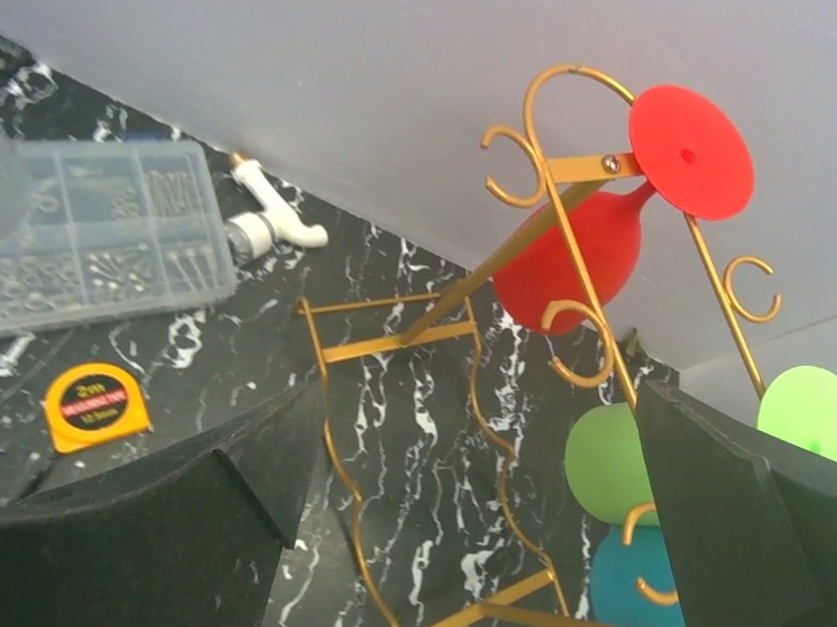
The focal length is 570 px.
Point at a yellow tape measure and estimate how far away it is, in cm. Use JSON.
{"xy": [94, 395], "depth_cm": 39.5}
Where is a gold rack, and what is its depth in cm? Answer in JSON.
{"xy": [583, 173], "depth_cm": 24.9}
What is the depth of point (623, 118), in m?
0.414
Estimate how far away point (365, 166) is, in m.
0.512
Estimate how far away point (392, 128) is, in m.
0.465
